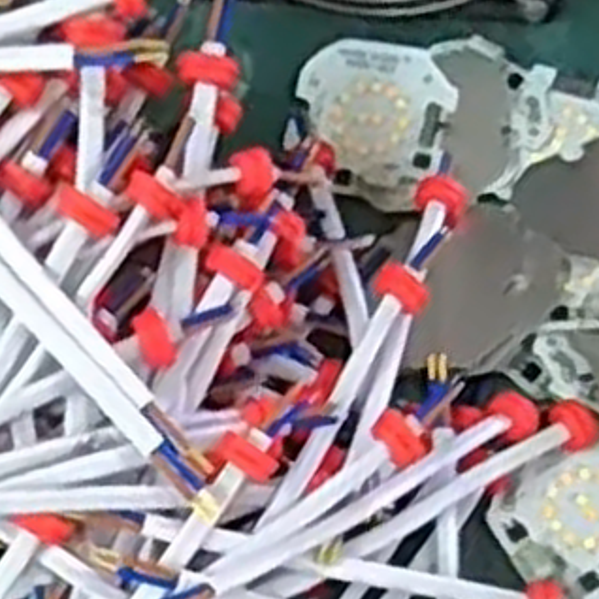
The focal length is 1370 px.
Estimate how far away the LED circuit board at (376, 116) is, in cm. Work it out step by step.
Opposite edges: (294, 95), (458, 95)
Physical size ≈ 4.8 cm
Size in the image = 458 - 294 = 164 px
Depth = focal length * physical size / size in the image = 1370 * 4.8 / 164 = 40.1 cm
